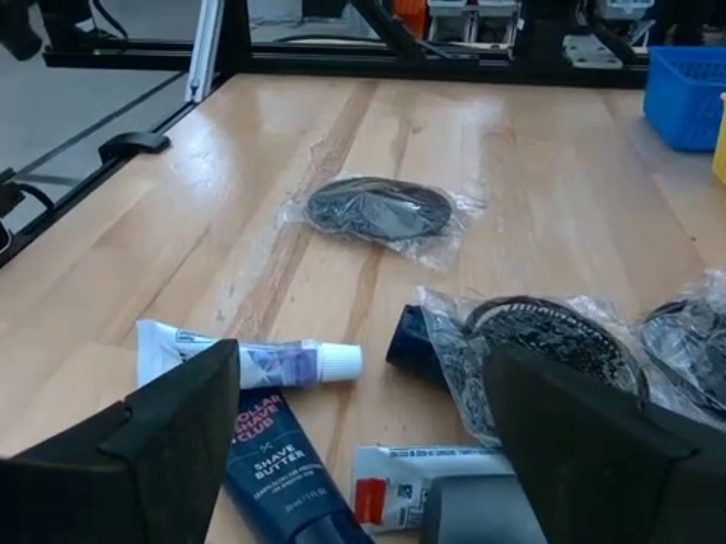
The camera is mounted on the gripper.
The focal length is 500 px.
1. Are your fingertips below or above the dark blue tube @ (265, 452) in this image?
Above
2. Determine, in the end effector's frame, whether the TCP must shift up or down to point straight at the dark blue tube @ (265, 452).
down
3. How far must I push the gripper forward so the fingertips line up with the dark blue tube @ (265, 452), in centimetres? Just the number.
4.2
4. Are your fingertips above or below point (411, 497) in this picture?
Above
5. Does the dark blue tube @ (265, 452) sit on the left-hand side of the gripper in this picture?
Yes
